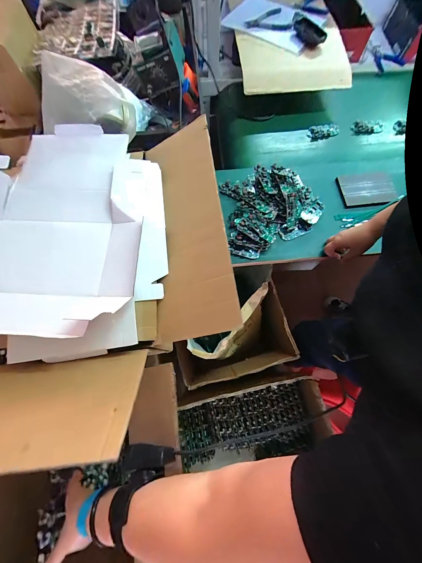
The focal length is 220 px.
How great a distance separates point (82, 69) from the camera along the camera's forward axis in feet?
1.619

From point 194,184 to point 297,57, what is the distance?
573 millimetres

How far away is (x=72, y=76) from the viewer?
19.22 inches

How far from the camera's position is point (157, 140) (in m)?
0.594

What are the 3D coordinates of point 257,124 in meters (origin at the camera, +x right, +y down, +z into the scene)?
(0.152, -0.518, 0.738)

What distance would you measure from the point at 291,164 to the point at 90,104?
547 millimetres

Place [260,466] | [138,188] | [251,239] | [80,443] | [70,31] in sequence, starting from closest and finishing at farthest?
[260,466], [80,443], [138,188], [251,239], [70,31]

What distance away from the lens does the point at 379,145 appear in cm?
68.4

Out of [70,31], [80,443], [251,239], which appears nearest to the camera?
[80,443]

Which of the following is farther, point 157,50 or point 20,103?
point 20,103

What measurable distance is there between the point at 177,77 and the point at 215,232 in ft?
1.798

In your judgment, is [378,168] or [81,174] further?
[378,168]

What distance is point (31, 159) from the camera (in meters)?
0.482

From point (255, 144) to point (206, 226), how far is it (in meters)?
0.443

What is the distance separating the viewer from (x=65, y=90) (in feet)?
1.596

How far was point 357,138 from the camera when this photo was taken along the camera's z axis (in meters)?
0.694

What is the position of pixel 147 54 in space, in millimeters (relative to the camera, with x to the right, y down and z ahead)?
(-165, -591, 583)

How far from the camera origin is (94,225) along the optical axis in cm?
45.8

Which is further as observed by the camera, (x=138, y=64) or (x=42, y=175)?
(x=138, y=64)

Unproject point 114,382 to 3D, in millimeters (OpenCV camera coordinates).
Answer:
(-158, 165, 365)

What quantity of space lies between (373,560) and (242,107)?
0.933m

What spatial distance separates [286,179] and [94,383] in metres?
0.635

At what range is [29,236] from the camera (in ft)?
1.499
